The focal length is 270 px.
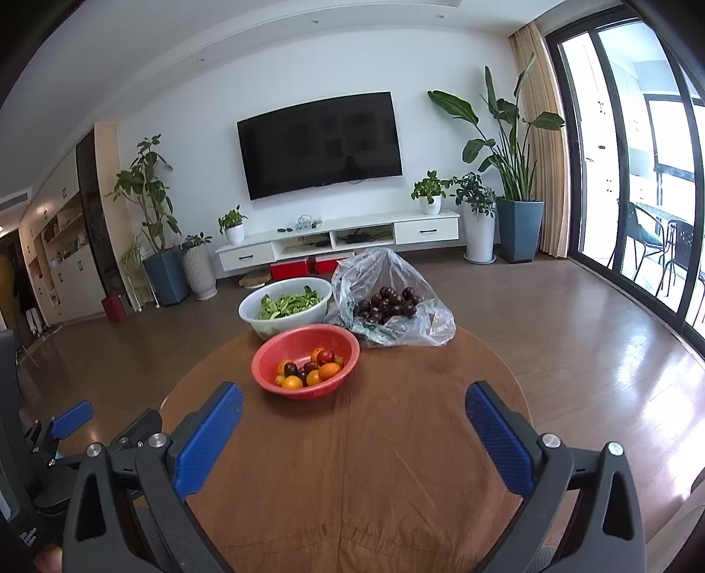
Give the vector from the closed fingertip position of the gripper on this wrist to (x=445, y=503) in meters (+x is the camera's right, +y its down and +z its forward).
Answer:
(0.106, 0.194, 0.109)

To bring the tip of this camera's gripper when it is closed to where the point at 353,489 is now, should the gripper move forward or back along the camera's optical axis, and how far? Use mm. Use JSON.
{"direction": "forward", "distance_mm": 150}

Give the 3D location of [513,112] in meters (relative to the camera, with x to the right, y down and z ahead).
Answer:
(1.362, -1.638, 1.542)

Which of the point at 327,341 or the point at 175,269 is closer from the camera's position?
the point at 327,341

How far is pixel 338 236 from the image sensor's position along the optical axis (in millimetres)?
2272

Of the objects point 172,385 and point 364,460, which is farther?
point 172,385

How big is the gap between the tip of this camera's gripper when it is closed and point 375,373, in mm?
359

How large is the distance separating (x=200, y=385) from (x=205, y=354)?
3.803ft

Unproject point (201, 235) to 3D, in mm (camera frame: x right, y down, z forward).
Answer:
(-1455, -671, 2218)

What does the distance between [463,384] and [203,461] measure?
42.1 cm

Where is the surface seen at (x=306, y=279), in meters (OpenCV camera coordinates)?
(-0.127, -0.070, 0.720)

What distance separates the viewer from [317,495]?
0.904 feet

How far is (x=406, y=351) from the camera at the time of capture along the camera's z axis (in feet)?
1.704

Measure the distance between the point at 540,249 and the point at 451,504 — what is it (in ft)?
8.722

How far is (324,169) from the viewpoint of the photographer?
2057 mm

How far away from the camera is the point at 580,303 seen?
51.68 inches

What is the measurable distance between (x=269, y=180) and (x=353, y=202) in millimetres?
766

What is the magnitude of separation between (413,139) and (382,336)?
2088 millimetres

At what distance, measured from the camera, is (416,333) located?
0.459m

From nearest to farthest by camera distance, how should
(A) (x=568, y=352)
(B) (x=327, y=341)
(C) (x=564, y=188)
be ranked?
1. (B) (x=327, y=341)
2. (A) (x=568, y=352)
3. (C) (x=564, y=188)

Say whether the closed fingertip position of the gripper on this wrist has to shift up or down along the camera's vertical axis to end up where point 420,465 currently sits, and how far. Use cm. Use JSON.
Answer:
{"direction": "down", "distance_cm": 16.9}

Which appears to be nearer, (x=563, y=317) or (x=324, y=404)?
(x=324, y=404)

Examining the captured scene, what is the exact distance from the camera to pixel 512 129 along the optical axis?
1.536 metres

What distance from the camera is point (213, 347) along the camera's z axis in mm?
1529

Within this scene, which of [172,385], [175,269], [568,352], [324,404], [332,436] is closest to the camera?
[332,436]

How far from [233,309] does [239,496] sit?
190.9 centimetres

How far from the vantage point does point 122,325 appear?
2069 mm
